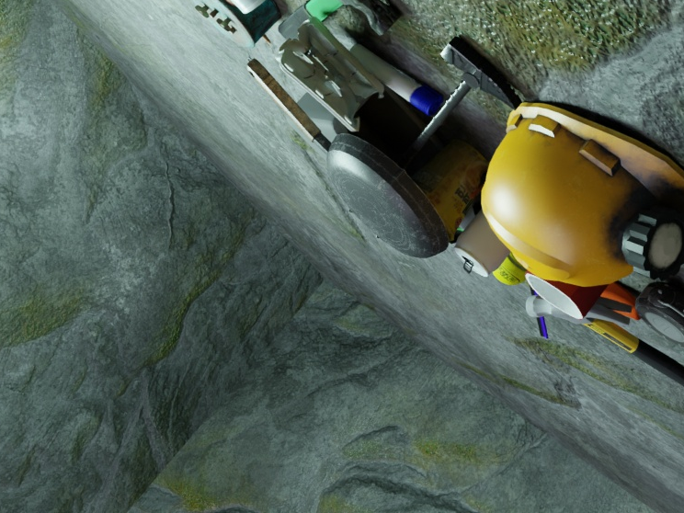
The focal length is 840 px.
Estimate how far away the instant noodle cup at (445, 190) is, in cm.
109.8
